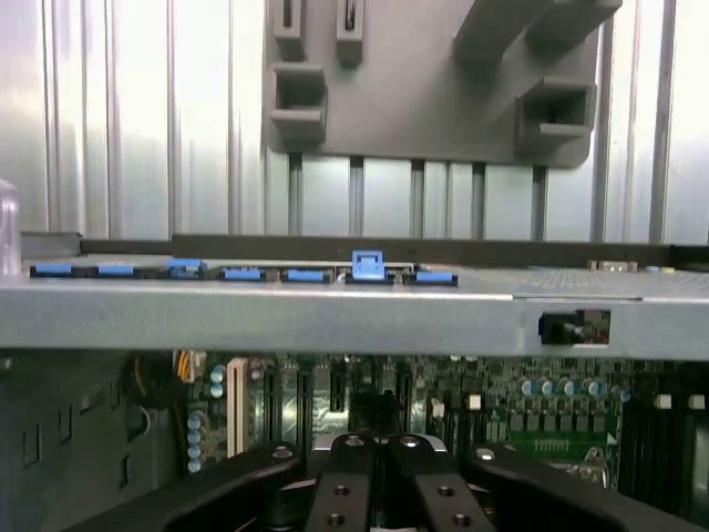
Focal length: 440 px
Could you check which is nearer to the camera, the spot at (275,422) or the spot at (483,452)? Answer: the spot at (483,452)
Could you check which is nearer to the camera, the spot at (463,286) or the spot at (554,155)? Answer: the spot at (463,286)
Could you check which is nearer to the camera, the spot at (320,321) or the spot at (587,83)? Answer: the spot at (320,321)
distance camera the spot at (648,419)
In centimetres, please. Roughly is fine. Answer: 27 centimeters
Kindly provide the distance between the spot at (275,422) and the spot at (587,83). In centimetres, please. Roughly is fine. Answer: 27 centimeters
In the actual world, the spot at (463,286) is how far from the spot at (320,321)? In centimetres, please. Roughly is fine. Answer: 5 centimeters
